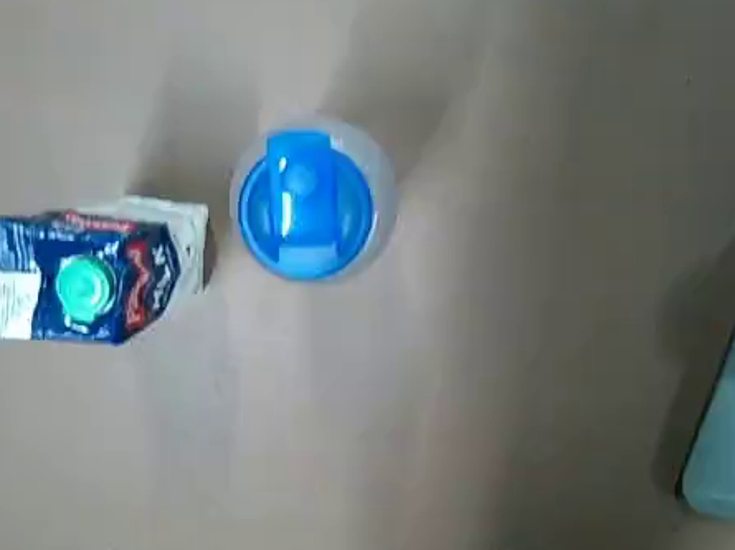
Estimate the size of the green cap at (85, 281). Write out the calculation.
True span: about 3.8 cm
Edges: (85, 256), (85, 322)
Apparent span = 322 - 256 = 66 px
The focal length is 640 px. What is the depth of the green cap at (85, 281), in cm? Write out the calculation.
Depth = focal length * true span / apparent span = 640 * 3.8 / 66 = 36.8 cm
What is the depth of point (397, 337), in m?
0.565
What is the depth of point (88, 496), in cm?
62.7
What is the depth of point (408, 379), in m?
0.576
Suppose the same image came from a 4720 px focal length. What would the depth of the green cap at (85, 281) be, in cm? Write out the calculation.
Depth = focal length * true span / apparent span = 4720 * 3.8 / 66 = 271.8 cm
